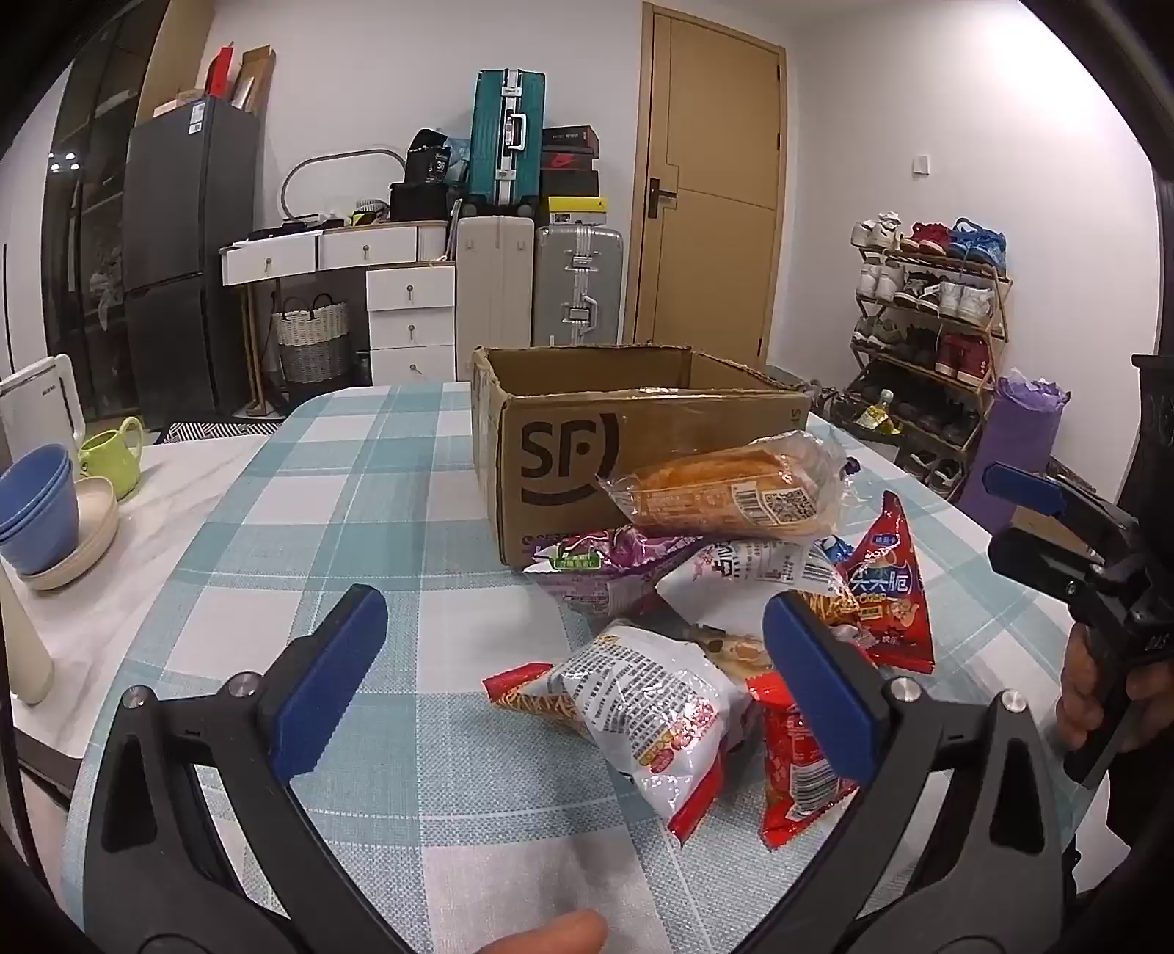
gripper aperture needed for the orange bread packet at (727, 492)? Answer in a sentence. That'd be about 5.0cm.
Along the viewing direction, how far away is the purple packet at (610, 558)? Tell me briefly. 26.9cm or so.
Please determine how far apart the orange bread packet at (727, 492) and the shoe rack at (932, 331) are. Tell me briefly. About 275.8cm apart.
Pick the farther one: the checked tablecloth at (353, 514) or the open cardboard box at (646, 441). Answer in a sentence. That's the checked tablecloth.
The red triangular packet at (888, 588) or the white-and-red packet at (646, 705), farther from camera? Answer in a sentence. My answer is the red triangular packet.
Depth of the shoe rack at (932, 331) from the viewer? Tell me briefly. Somewhere near 194.8cm.
